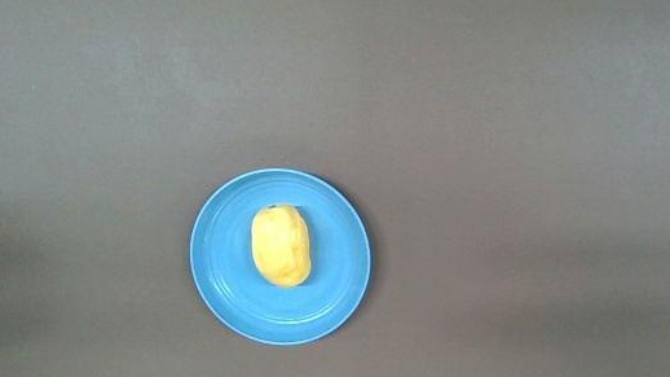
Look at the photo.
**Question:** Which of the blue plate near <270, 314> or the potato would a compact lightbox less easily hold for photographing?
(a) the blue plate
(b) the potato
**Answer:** a

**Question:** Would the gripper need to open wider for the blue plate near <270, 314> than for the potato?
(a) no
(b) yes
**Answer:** b

